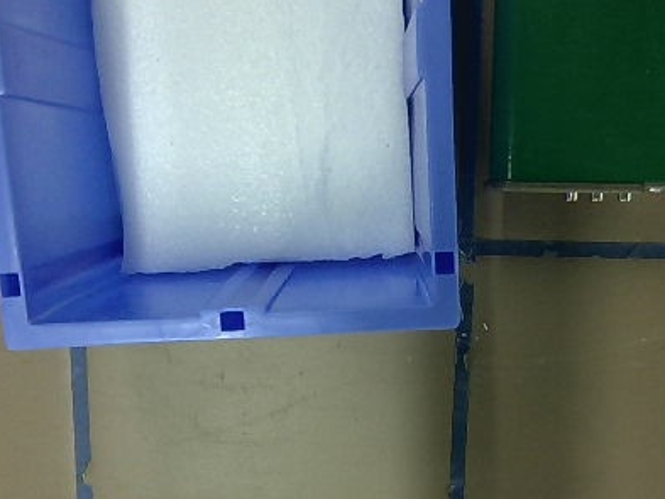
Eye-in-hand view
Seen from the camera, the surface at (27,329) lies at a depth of 35.3 cm.
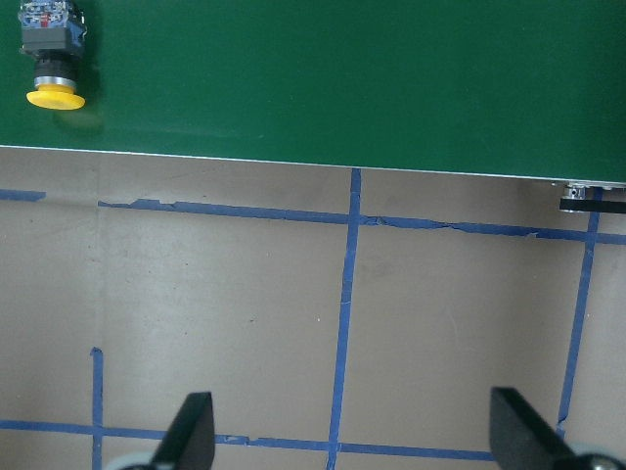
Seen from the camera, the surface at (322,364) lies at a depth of 46.4 cm.
